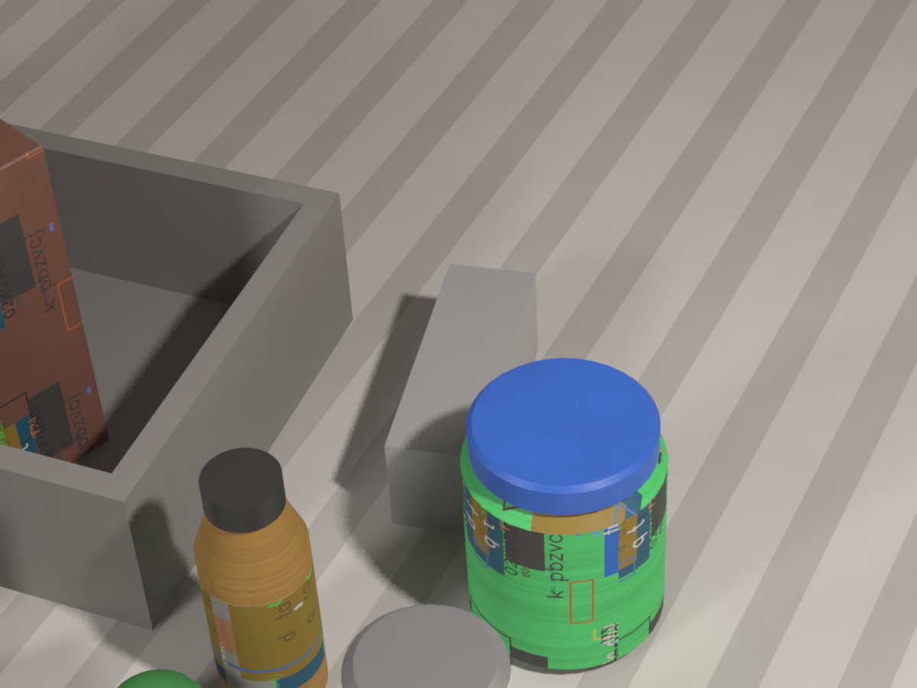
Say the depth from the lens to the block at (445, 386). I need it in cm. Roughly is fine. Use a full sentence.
The block at (445, 386) sits 86 cm from the camera.
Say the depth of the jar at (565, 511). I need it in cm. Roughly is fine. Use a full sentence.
The jar at (565, 511) sits 74 cm from the camera.
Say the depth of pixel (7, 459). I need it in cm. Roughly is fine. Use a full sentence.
Pixel (7, 459) sits 80 cm from the camera.
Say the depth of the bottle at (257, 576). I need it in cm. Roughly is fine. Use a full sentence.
The bottle at (257, 576) sits 74 cm from the camera.
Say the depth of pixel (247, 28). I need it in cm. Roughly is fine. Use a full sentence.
Pixel (247, 28) sits 115 cm from the camera.
